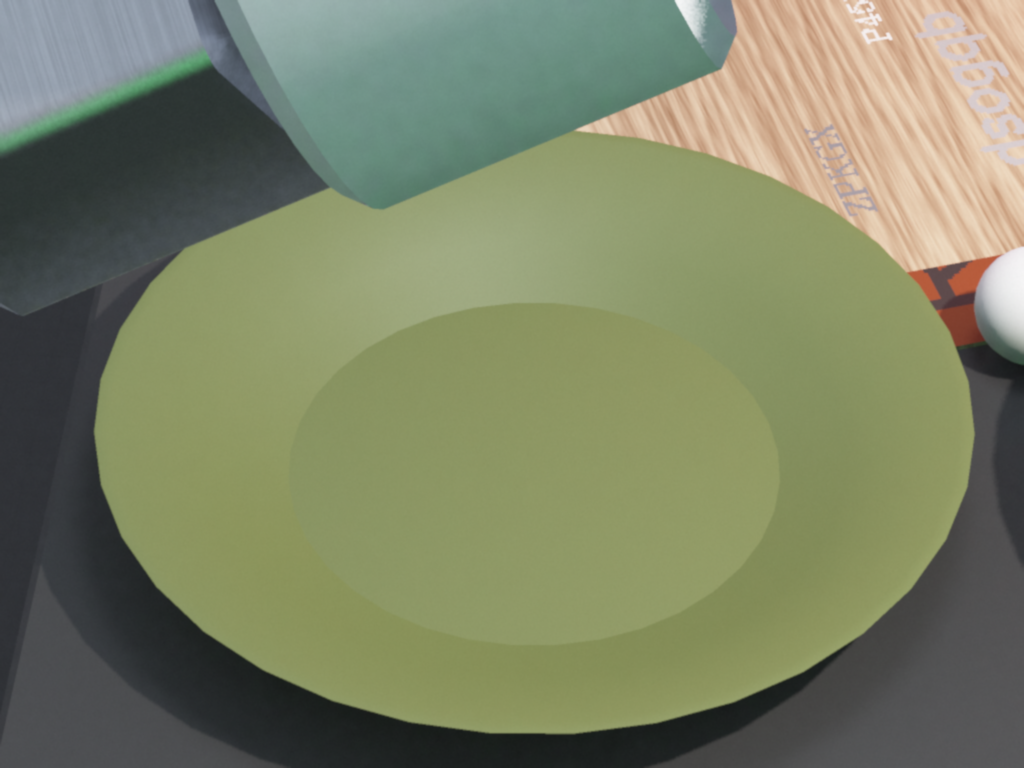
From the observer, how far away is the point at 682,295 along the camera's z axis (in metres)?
0.88

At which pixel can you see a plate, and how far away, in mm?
[538, 439], 854 mm

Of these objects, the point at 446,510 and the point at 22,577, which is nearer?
the point at 446,510

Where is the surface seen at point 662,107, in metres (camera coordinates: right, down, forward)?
(0.037, -0.068, 0.946)

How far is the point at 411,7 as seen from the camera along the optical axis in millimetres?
439

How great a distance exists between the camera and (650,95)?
46.5 centimetres

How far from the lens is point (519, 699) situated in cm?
78.1

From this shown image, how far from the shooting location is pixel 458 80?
17.59 inches

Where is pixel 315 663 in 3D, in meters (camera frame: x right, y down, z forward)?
(-0.040, 0.057, 0.785)

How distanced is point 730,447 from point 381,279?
0.09 meters

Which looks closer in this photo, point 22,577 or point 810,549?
point 810,549

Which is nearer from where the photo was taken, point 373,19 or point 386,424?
point 373,19

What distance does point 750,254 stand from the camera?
2.899 ft

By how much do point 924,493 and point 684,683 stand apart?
75mm

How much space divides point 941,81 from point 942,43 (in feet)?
0.05

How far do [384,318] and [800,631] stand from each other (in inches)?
5.56

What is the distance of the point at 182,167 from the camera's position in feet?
1.54

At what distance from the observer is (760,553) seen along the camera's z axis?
2.713ft
